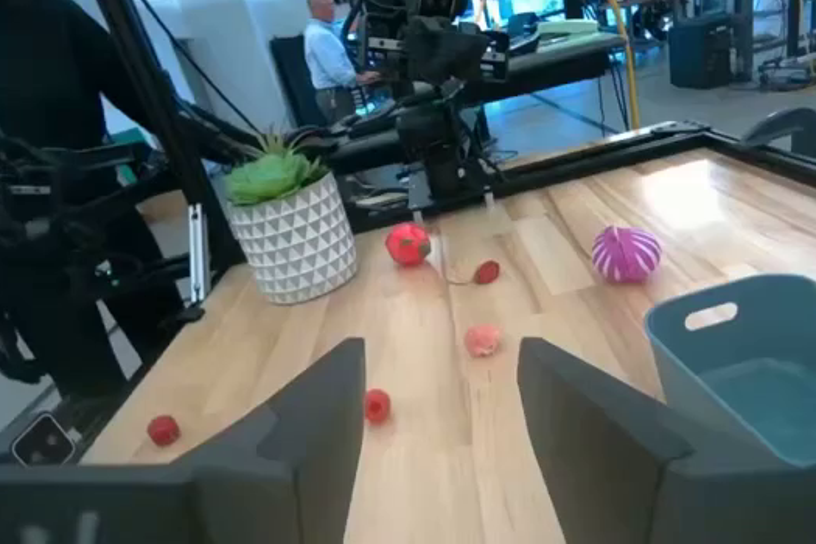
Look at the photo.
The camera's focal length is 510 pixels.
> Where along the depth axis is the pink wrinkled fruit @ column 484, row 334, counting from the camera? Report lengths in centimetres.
40.7 cm
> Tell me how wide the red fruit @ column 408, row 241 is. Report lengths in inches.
2.1 in
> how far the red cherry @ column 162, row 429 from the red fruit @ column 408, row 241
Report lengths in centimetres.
31.7 cm
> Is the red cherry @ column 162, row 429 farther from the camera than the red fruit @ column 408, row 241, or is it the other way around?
the red fruit
